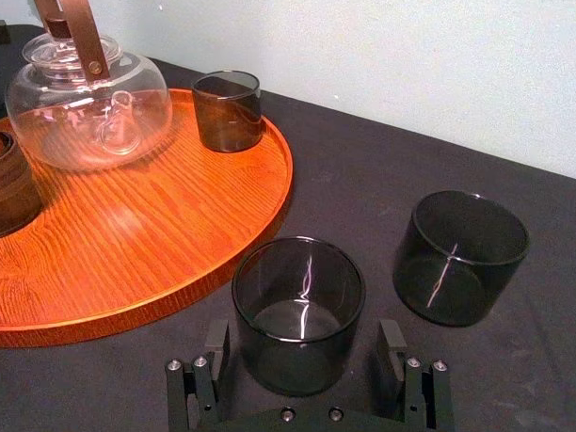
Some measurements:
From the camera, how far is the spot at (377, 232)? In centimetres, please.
I'd estimate 29.2 centimetres.
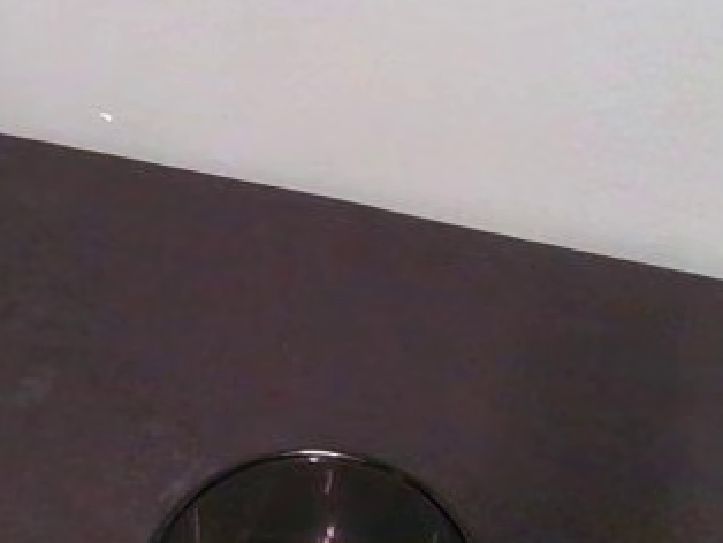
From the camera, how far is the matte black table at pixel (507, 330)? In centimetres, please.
I'd estimate 30.8 centimetres.
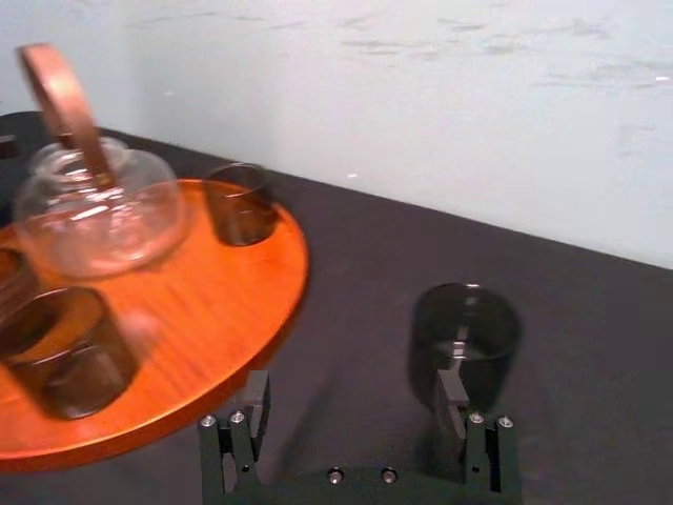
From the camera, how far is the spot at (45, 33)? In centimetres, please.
I'd estimate 64.7 centimetres.
